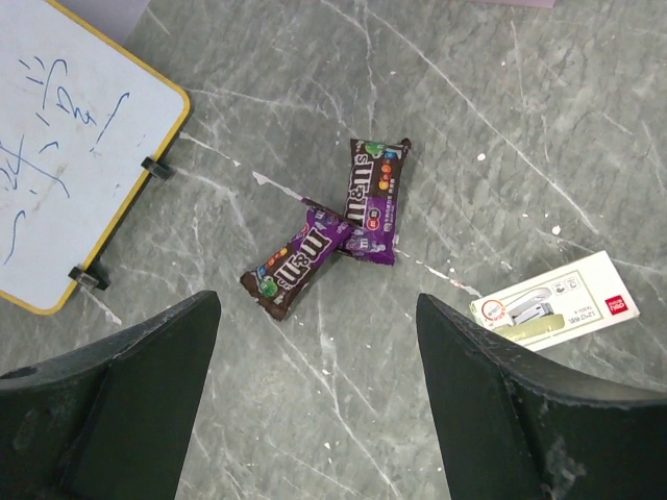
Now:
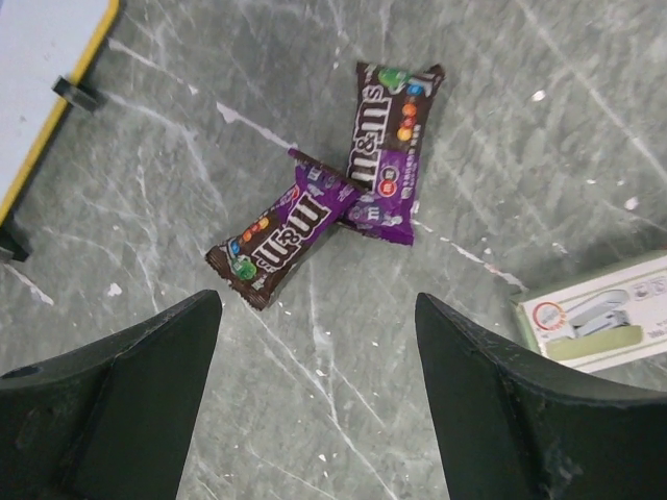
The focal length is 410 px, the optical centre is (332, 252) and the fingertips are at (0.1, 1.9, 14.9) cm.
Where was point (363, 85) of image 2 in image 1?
[354, 154]
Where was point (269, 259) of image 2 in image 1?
[287, 278]
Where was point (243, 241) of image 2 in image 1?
[268, 265]
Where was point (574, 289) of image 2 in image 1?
[511, 289]
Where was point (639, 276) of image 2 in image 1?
[558, 277]
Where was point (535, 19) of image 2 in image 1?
[474, 106]
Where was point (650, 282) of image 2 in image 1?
[566, 281]
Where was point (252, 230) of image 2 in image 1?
[275, 257]
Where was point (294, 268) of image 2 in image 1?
[306, 288]
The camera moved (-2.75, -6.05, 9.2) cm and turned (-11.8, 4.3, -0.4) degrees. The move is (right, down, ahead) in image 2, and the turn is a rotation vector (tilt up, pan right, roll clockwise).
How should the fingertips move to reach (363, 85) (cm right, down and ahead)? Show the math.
Match in image 1: (354, 154)
Lens distortion: small
Without the rotation = (354, 154) rotated by (11.8, -4.3, 0.4) degrees = (325, 59)
Parallax in x = 325 − 363 = -38 px
Pixels from centre = 325 − 332 = -7 px
Depth = (focal length × move right − pixels from centre × move ahead) ÷ parallax = (410 × (-2.75) − (-7) × 9.2) ÷ (-38) = (-1127.5 − (-64.4)) ÷ (-38) = -1063.1 ÷ (-38) = 28.0 cm
Right of the camera = (x − centre x) × depth ÷ focal length = (363 − 332) × 28.0 ÷ 410 = 2.1 cm
Down from the camera = (y − centre y) × depth ÷ focal length = (85 − 252) × 28.0 ÷ 410 = -11.4 cm
From the fingertips = (right, down, depth) − fingertips = (2.1, -11.4, 28.0) − (0.1, 1.9, 14.9) = (2.0, -13.3, 13.1) cm
Would closing now pinch that exact spot? no
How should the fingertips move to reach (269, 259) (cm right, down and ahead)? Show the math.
Match in image 1: (287, 278)
Lens distortion: small
Without the rotation = (287, 278) rotated by (11.8, -4.3, 0.4) degrees = (255, 192)
Parallax in y = 192 − 259 = -67 px
Pixels from centre = 192 − 252 = -60 px
Depth = (focal length × move down − pixels from centre × move ahead) ÷ parallax = (410 × (-6.05) − (-60) × 9.2) ÷ (-67) = (-2480.5 − (-552)) ÷ (-67) = -1928.5 ÷ (-67) = 28.8 cm
Right of the camera = (x − centre x) × depth ÷ focal length = (269 − 332) × 28.8 ÷ 410 = -4.4 cm
Down from the camera = (y − centre y) × depth ÷ focal length = (259 − 252) × 28.8 ÷ 410 = 0.5 cm
From the fingertips = (right, down, depth) − fingertips = (-4.4, 0.5, 28.8) − (0.1, 1.9, 14.9) = (-4.5, -1.4, 13.9) cm
Would closing now pinch that exact spot? no
